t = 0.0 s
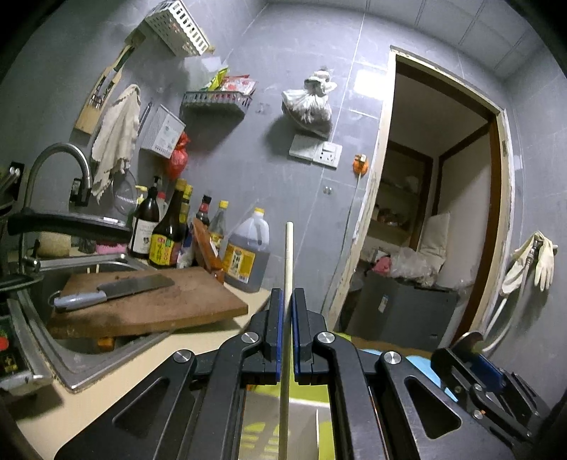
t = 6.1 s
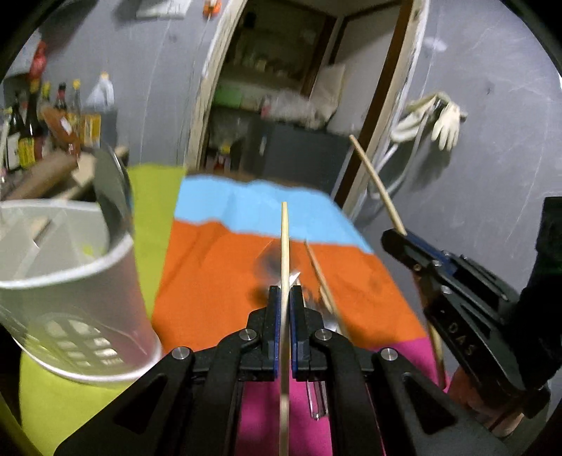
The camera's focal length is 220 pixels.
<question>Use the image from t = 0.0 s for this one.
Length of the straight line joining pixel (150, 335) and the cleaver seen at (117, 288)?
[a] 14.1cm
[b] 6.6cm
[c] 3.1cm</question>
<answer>[a] 14.1cm</answer>
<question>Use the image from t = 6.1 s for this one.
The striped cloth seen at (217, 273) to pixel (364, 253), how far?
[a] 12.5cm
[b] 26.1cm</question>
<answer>[b] 26.1cm</answer>
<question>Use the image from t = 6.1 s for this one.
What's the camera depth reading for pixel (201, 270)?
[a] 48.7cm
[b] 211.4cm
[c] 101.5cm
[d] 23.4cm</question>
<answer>[d] 23.4cm</answer>
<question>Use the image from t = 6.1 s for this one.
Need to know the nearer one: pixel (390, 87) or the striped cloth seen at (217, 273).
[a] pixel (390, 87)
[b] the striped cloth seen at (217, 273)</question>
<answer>[b] the striped cloth seen at (217, 273)</answer>
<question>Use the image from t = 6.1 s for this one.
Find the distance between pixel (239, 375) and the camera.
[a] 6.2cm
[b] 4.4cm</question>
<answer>[a] 6.2cm</answer>
